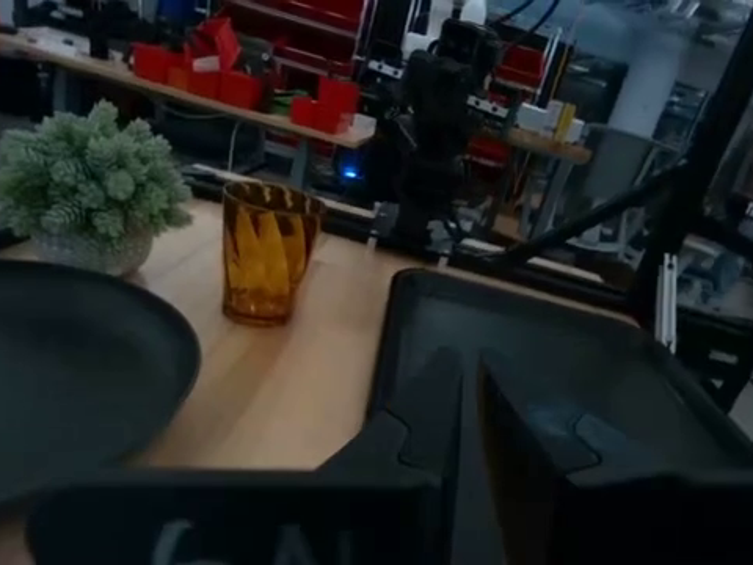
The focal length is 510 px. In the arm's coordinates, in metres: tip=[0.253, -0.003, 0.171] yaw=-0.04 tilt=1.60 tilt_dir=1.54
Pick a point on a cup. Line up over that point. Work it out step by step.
Cup: pixel (273, 217)
Where the gripper would land: below the image
Gap right in the image: about -0.125 m
Gap up in the image: about 0.314 m
Image right, in the arm's axes = (cos(yaw), sin(yaw)) = (cos(-0.04), sin(-0.04)) = (0.999, -0.040)
Image up, in the arm's axes = (-sin(yaw), cos(yaw)) = (0.040, 0.999)
Move = gap right * image right + gap up * image up = -0.125 * (0.999, -0.040) + 0.314 * (0.040, 0.999) = (-0.112, 0.319) m
Target = tip + move = (0.253, -0.003) + (-0.112, 0.319) = (0.141, 0.316) m
Length of the move = sqrt((-0.112)^2 + 0.319^2) = 0.338 m
Lined up already (within 0.02 m)? 0.338 >= 0.02, so no
